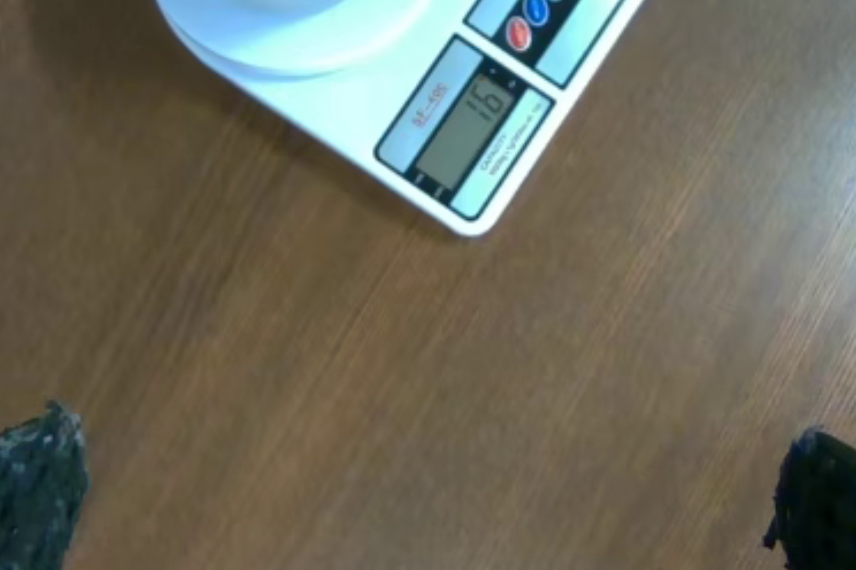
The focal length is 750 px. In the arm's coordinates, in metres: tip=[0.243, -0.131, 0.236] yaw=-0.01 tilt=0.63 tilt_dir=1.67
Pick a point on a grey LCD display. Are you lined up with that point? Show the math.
Grey LCD display: pixel (479, 111)
Spot straight below the gripper: (483, 369)
Offset right in the picture: about -0.001 m
Offset up in the picture: about 0.114 m
Picture right, in the arm's axes = (cos(yaw), sin(yaw)) = (cos(-0.01), sin(-0.01)) = (1.000, -0.010)
Picture up, in the arm's axes = (-sin(yaw), cos(yaw)) = (0.010, 1.000)
Move = offset right * picture right + offset up * picture up = -0.001 * (1.000, -0.010) + 0.114 * (0.010, 1.000) = (0.000, 0.114) m
Target = tip + move = (0.243, -0.131) + (0.000, 0.114) = (0.243, -0.017) m
Length of the move = sqrt(0.000^2 + 0.114^2) = 0.114 m
Lined up (within 0.02 m)? 0.114 >= 0.02, so no
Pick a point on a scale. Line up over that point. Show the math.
Scale: pixel (449, 60)
Spot straight below the gripper: (483, 369)
Offset right in the picture: about -0.014 m
Offset up in the picture: about 0.137 m
Picture right, in the arm's axes = (cos(yaw), sin(yaw)) = (cos(-0.01), sin(-0.01)) = (1.000, -0.010)
Picture up, in the arm's axes = (-sin(yaw), cos(yaw)) = (0.010, 1.000)
Move = offset right * picture right + offset up * picture up = -0.014 * (1.000, -0.010) + 0.137 * (0.010, 1.000) = (-0.013, 0.137) m
Target = tip + move = (0.243, -0.131) + (-0.013, 0.137) = (0.230, 0.006) m
Length of the move = sqrt((-0.013)^2 + 0.137^2) = 0.138 m
Lined up already (within 0.02 m)? 0.138 >= 0.02, so no
